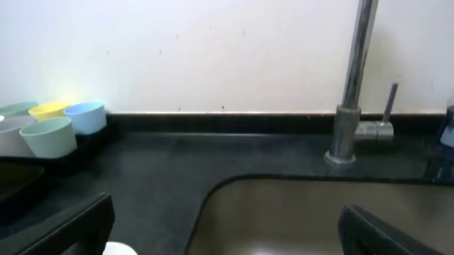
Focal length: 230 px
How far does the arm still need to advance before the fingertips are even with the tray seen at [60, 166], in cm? Approximately 22.8 centimeters.
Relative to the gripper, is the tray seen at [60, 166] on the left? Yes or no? Yes.
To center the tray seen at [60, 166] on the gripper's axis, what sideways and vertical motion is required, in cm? 27.5 centimeters to the left, 15.6 centimeters down.
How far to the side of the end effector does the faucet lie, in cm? 18.7 centimeters to the right.
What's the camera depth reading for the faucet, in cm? Approximately 35.5 centimeters.
